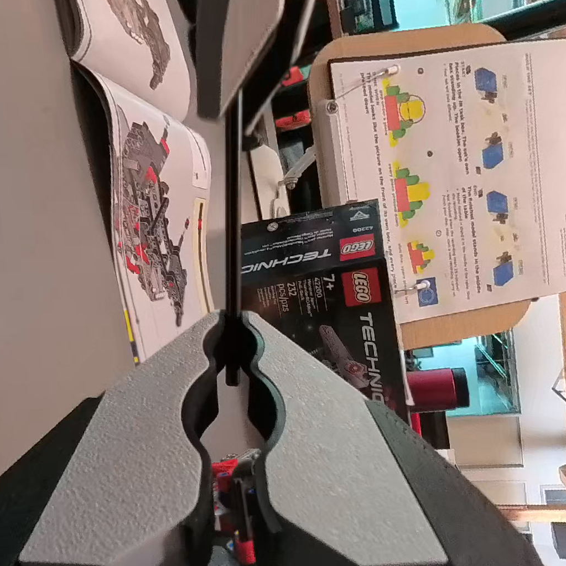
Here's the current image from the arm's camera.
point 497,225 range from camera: 22.1 inches
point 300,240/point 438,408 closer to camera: point 300,240
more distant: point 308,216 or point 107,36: point 308,216
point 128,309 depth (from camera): 9.9 inches
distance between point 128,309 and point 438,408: 20.0 inches
